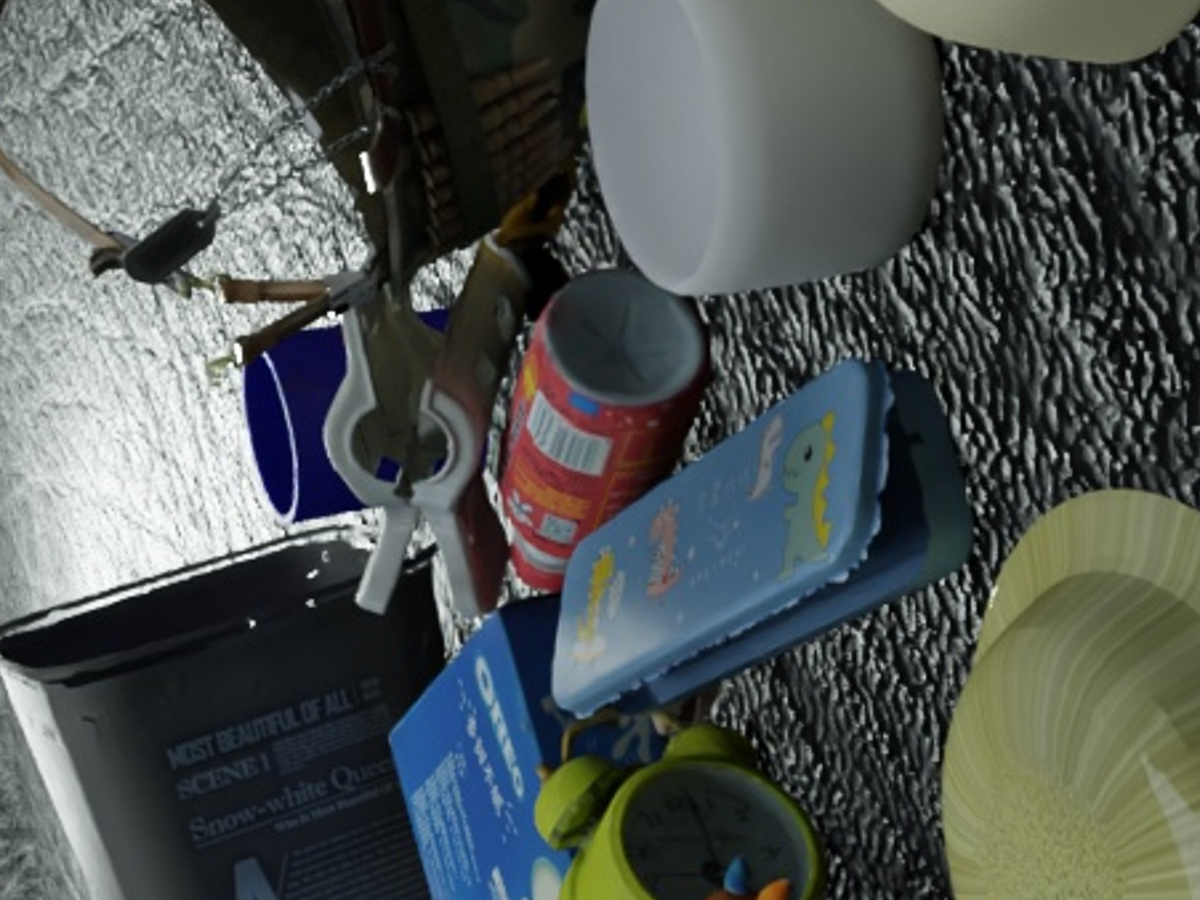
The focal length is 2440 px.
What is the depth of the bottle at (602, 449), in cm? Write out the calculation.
Endpoints: (643, 276), (529, 590)
True size ~ 11.5 cm
Size in the image = sqrt((643 - 529)**2 + (590 - 276)**2) = 334 px
Distance from the camera = focal length * true size / size in the image = 2440 * 11.5 / 334 = 84.0 cm
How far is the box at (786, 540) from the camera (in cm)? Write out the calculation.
Endpoints: (552, 651), (959, 462)
True size ~ 13.5 cm
Size in the image = sqrt((959 - 552)**2 + (651 - 462)**2) = 449 px
Distance from the camera = focal length * true size / size in the image = 2440 * 13.5 / 449 = 73.4 cm
